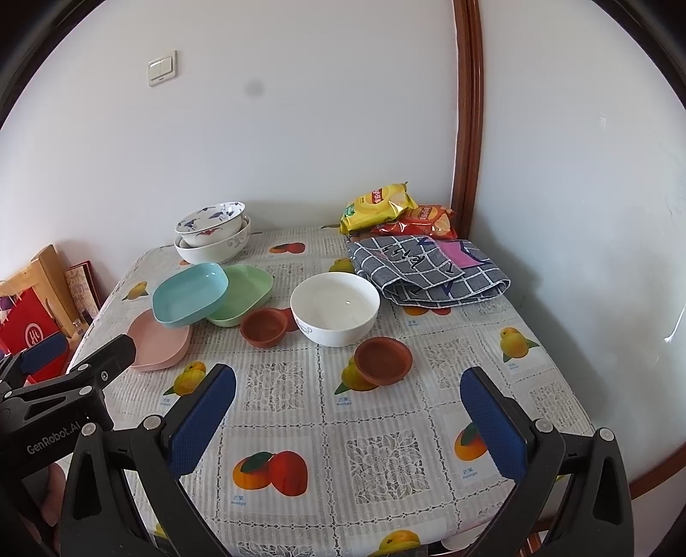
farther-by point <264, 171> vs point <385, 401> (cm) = 31
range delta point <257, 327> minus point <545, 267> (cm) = -8
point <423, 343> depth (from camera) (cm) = 37
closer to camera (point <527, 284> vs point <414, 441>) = point <414, 441>
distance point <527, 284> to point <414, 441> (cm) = 48
